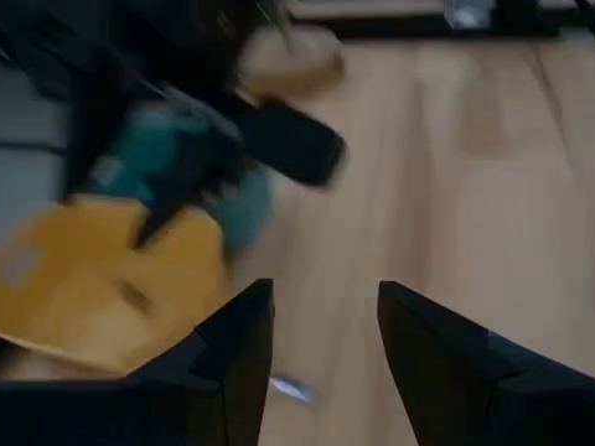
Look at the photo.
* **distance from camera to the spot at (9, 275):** 27.0 centimetres
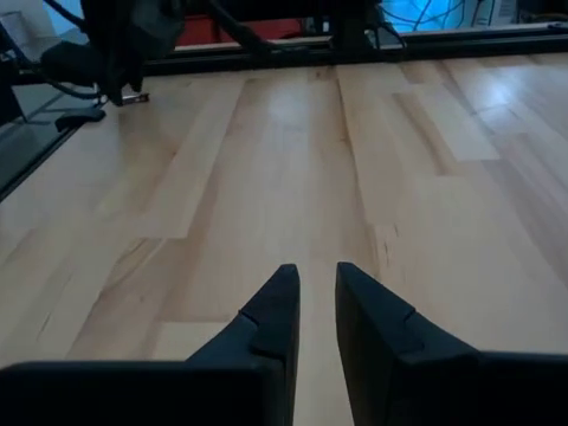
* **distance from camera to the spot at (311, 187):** 34.0 centimetres
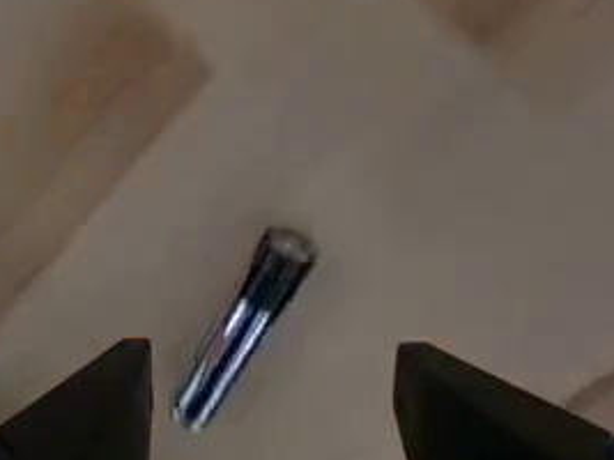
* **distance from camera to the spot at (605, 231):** 13.6 centimetres
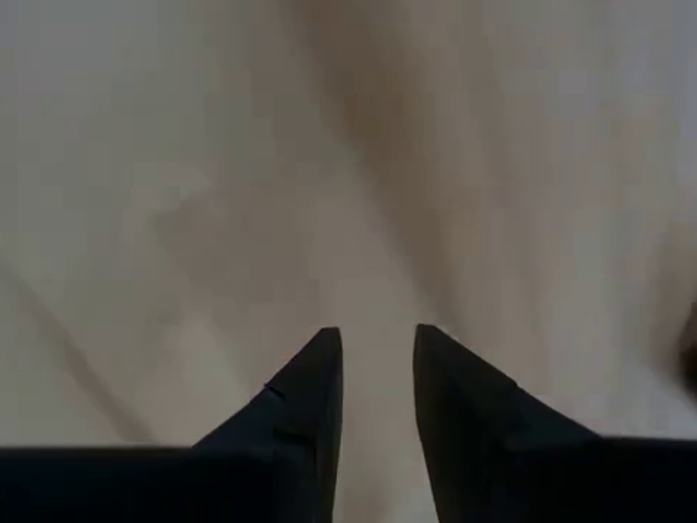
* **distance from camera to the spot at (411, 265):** 17.9 centimetres
